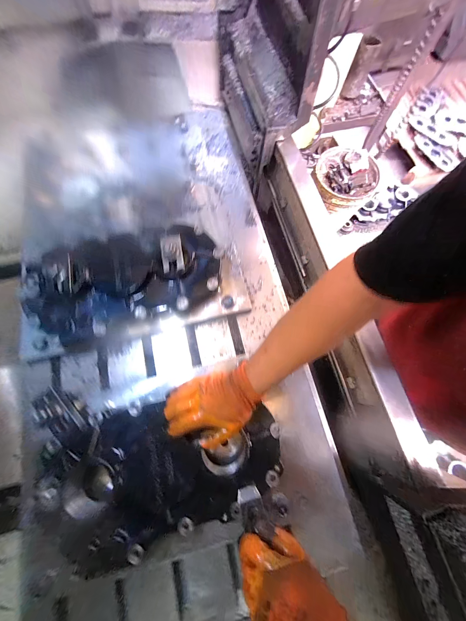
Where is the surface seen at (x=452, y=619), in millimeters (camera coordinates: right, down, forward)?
(456, 642, 455)

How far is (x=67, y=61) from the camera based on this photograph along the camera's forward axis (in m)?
1.078

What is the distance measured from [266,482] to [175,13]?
181.3 centimetres

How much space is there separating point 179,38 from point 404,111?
75.34 inches

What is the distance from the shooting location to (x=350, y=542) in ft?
1.318

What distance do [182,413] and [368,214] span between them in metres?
1.565

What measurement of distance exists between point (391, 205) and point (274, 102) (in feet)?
3.230

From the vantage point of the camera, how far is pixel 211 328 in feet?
1.725

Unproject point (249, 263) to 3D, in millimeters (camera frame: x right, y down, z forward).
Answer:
(41, -120, 562)

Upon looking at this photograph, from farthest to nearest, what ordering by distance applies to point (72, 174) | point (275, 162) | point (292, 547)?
point (275, 162), point (72, 174), point (292, 547)

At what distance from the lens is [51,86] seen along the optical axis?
3.579 feet

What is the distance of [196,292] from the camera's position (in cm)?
48.6

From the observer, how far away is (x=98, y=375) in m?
0.472

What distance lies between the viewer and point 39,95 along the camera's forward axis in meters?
1.089

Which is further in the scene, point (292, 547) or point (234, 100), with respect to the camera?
point (234, 100)

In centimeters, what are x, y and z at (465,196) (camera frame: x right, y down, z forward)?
(20.7, -10.2, 19.5)

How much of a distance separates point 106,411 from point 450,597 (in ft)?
2.649

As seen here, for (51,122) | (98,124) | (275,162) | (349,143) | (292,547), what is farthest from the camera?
(349,143)

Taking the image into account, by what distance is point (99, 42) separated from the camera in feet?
3.488

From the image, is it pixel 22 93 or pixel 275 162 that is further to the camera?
pixel 22 93

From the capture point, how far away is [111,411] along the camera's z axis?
0.398m

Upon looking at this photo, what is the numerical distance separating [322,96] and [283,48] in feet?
0.696
